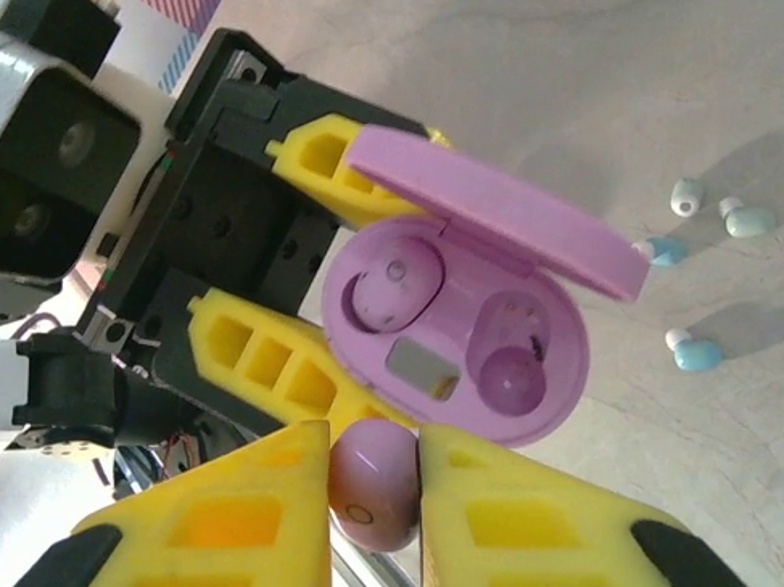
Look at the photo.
Grasp planning: width of the pink earbud at pixel (401, 282)? Tell me briefly.
Answer: The real-world width of the pink earbud at pixel (401, 282) is close to 15 mm.
Longest side of the pink earbud at pixel (401, 282) — how long? Tell me briefly.
Answer: The real-world length of the pink earbud at pixel (401, 282) comes to approximately 22 mm.
